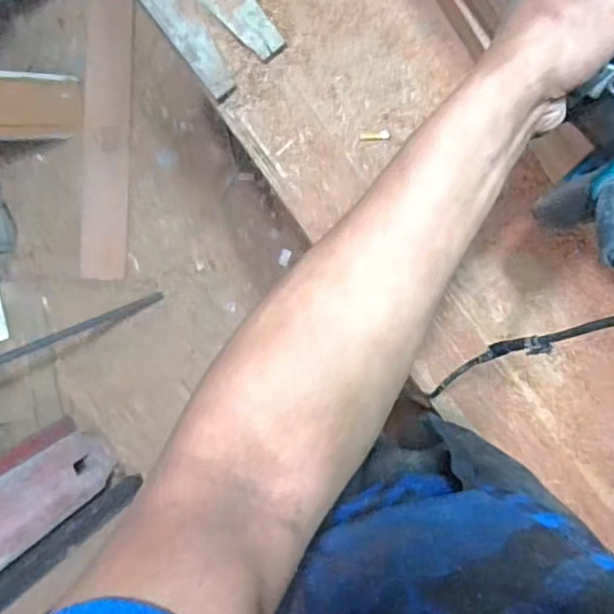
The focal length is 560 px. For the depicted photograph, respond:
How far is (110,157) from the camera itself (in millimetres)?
1335

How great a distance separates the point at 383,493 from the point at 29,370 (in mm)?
1185

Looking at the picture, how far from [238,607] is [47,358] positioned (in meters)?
1.371

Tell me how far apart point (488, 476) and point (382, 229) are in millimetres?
343

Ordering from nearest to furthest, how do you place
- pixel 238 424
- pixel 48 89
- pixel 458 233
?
pixel 238 424
pixel 458 233
pixel 48 89

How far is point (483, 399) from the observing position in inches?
27.48

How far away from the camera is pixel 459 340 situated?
697 mm

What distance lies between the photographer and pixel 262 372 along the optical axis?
0.263 metres

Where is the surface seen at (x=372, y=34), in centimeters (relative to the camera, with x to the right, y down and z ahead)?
(8.2, -34.2, 67.7)

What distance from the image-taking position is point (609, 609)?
32.2 cm

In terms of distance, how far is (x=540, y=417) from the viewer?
68.6 centimetres

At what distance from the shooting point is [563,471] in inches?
26.82

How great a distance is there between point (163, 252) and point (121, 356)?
0.893 feet

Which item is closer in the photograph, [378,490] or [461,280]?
[378,490]

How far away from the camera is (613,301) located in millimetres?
658

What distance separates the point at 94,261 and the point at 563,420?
1.120m

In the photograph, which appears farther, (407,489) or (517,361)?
(517,361)

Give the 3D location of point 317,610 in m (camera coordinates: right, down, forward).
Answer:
(0.006, 0.161, 0.309)

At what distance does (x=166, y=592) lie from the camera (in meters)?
0.203

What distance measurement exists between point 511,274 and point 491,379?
0.439ft

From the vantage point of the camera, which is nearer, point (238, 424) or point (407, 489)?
point (238, 424)

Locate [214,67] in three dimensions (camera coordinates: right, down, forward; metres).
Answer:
(-0.117, -0.306, 0.699)

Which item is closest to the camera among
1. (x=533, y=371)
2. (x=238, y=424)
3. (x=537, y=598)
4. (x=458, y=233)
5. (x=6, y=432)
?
(x=238, y=424)
